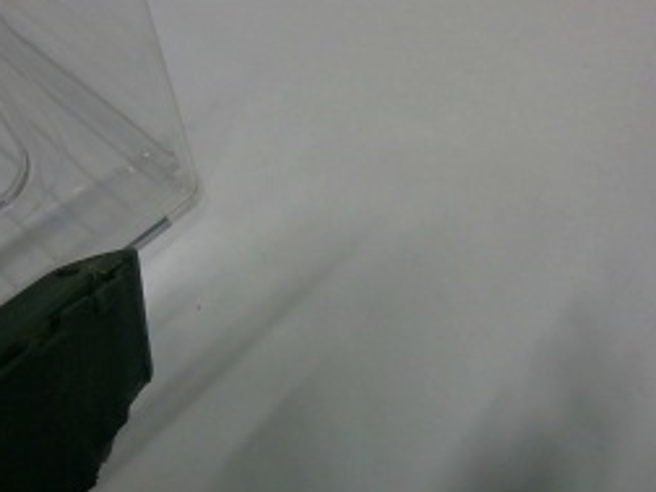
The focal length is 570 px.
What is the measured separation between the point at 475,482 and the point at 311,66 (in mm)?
134

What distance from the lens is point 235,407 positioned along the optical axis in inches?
4.96

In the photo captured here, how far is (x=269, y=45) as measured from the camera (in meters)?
0.192

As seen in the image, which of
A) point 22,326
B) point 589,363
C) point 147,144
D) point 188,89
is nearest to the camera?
point 22,326

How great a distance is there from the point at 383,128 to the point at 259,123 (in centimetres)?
3.8

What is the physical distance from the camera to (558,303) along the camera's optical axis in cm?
13.9

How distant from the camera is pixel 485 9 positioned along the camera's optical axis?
0.670 feet

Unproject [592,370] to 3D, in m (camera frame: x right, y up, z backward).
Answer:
(0.063, -0.030, -0.129)

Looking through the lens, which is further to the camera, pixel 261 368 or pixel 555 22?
pixel 555 22

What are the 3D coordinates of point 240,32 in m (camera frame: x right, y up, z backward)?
(-0.029, 0.072, -0.195)

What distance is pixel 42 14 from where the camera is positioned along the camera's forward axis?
92mm

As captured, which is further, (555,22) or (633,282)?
(555,22)

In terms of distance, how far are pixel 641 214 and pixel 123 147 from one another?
13.9 cm

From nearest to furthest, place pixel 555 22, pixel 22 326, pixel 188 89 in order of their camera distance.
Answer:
pixel 22 326 → pixel 188 89 → pixel 555 22

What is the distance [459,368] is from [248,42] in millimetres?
128

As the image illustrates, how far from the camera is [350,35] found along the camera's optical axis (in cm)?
19.5

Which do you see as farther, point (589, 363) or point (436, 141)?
point (436, 141)

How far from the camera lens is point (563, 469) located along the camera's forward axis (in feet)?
0.385

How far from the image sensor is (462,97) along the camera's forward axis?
17.9 centimetres

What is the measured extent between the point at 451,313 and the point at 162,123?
89 millimetres

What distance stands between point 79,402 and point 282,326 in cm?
6.6

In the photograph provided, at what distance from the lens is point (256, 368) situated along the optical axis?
5.14 inches

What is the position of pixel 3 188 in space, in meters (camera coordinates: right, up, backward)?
(-0.087, 0.015, -0.159)
